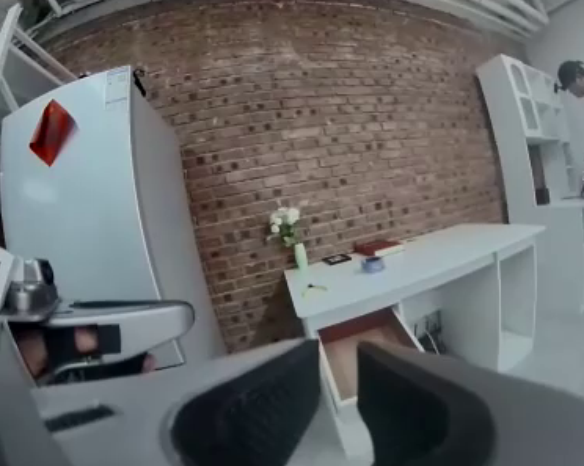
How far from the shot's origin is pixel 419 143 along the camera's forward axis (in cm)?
126.6

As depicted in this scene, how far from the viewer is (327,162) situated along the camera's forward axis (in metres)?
1.20

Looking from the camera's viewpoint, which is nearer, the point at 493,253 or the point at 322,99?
the point at 493,253

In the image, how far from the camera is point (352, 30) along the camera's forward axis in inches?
46.21

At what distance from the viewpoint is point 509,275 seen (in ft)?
3.10

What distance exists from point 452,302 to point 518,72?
5.750 ft

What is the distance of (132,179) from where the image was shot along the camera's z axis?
593 mm

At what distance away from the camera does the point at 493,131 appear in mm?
1280

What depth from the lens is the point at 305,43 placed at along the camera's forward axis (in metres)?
1.15

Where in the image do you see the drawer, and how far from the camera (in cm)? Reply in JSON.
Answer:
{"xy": [374, 334], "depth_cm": 78.9}

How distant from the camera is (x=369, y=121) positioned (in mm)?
1219

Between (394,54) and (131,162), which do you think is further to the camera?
(394,54)

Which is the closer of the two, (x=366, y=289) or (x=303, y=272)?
(x=366, y=289)

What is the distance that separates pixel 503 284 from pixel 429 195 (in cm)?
70.1

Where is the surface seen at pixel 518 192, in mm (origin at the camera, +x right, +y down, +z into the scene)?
(1602, -295, 1210)

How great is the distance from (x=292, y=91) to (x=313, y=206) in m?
0.62

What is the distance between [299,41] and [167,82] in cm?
74.4

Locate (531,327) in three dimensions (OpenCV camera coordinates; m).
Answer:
(1.260, 0.537, 0.836)
